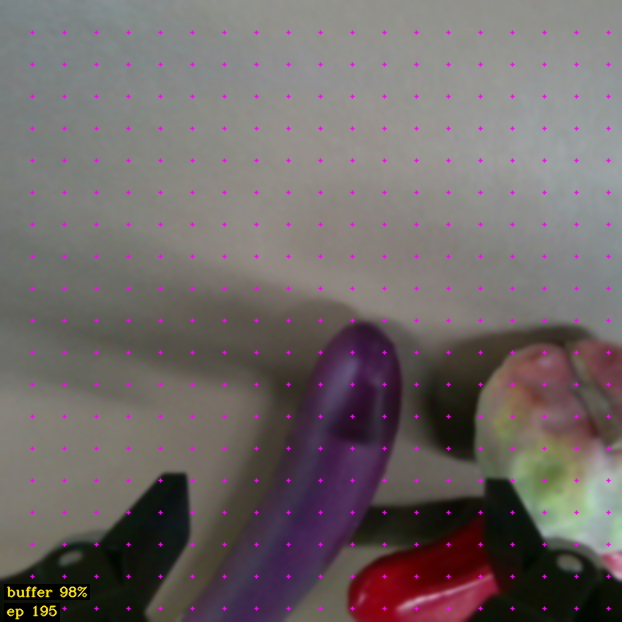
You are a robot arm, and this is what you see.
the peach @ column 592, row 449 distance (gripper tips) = 8.4 cm
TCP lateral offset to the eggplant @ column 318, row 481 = Left: 0.7 cm
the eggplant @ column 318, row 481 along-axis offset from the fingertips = 1.1 cm
